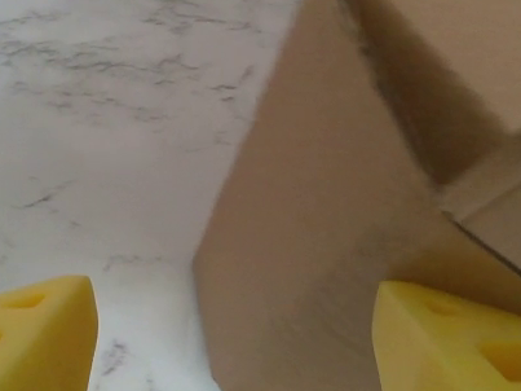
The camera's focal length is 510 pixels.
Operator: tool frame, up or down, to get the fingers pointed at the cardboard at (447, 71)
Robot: Move the gripper up.
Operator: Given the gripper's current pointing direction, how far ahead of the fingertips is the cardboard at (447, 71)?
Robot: I'd say 1.8 cm.
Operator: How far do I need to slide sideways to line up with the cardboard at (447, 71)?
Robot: 3.8 cm to the right, more or less.
